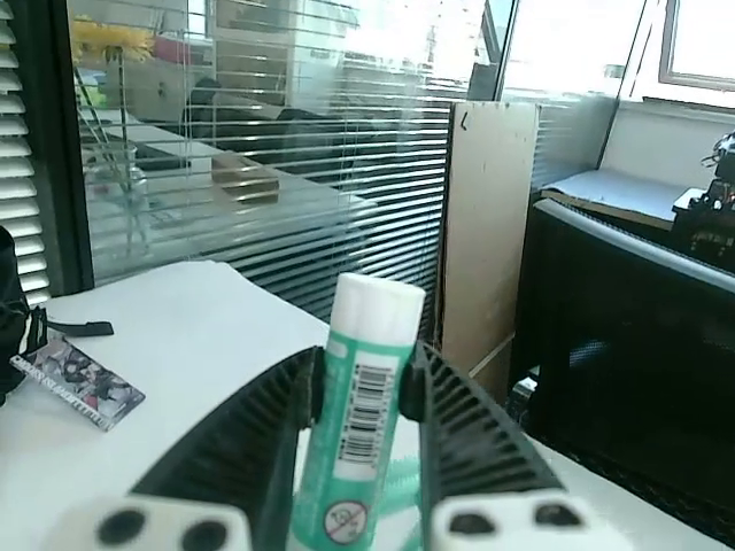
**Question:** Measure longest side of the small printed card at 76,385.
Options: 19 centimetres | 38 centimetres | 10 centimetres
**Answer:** 10 centimetres

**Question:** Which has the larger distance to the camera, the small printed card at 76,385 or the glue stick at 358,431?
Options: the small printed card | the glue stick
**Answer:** the small printed card

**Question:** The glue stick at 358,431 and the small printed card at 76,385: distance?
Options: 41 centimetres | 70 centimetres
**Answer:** 41 centimetres

